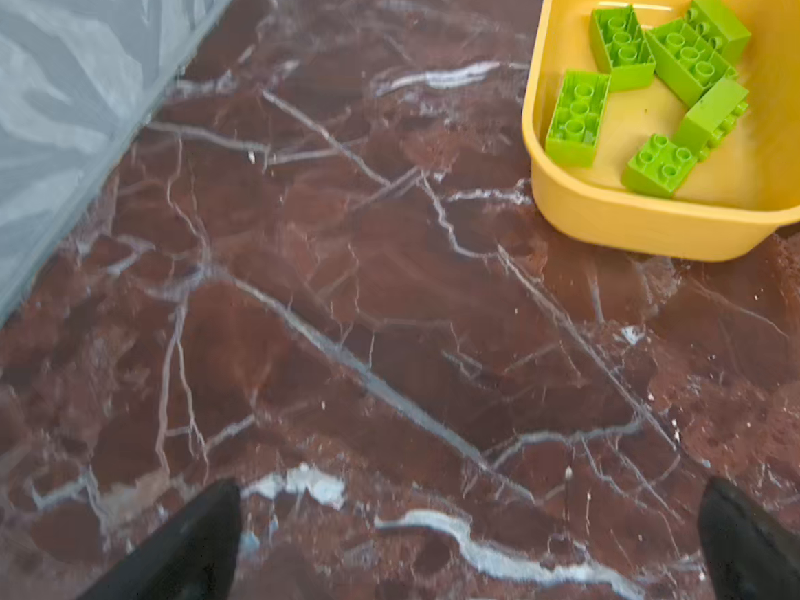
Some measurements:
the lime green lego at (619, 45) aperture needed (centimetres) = 4.2
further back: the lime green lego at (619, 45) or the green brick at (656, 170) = lime green lego
